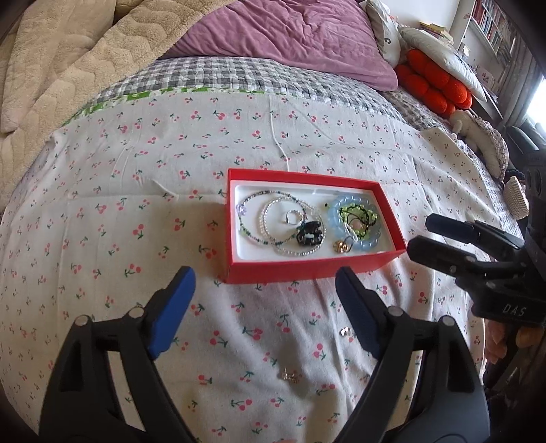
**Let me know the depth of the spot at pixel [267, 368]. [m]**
Roughly 0.149 meters

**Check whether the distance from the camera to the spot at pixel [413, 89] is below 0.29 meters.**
No

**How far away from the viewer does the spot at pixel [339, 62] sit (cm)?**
Roughly 47.3 centimeters

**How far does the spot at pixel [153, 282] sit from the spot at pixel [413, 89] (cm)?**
Roughly 103.1 centimeters

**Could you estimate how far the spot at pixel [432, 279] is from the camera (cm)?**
Roughly 19.8 centimeters

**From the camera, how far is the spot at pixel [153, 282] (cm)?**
Roughly 16.4 centimeters

